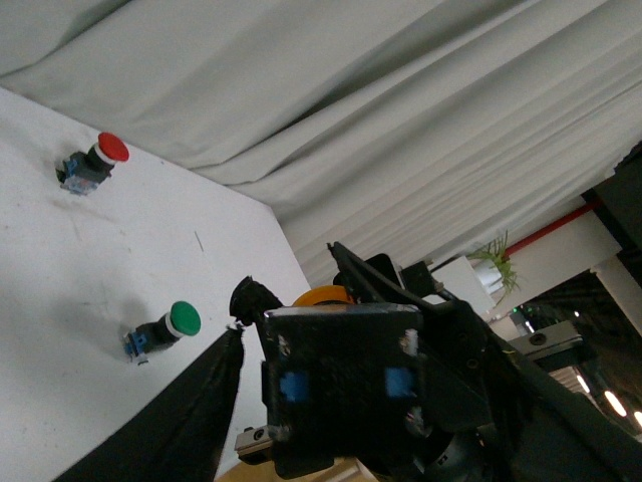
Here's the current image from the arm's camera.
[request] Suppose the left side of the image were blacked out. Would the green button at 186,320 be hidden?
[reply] yes
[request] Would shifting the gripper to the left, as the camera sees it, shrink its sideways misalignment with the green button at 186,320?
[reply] yes
